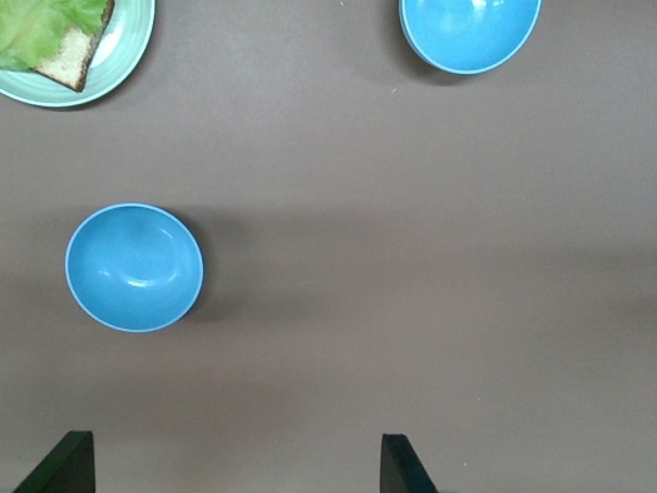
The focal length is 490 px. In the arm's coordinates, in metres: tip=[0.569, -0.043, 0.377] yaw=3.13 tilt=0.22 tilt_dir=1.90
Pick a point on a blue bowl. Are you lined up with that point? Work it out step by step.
Blue bowl: pixel (134, 261)
Spot straight below the gripper: (234, 215)
Gap right in the picture ≈ -0.110 m
Gap up in the picture ≈ -0.044 m
Picture right, in the arm's axes = (cos(yaw), sin(yaw)) = (cos(3.13), sin(3.13)) = (-1.000, 0.012)
Picture up, in the arm's axes = (-sin(yaw), cos(yaw)) = (-0.012, -1.000)
Move = gap right * picture right + gap up * picture up = -0.110 * (-1.000, 0.012) + (-0.044) * (-0.012, -1.000) = (0.111, 0.043) m
New position = tip + move = (0.569, -0.043) + (0.111, 0.043) = (0.680, 0.000) m
Distance to move = sqrt(0.111^2 + 0.043^2) = 0.119 m
Lined up (within 0.02 m)? 0.119 >= 0.02, so no
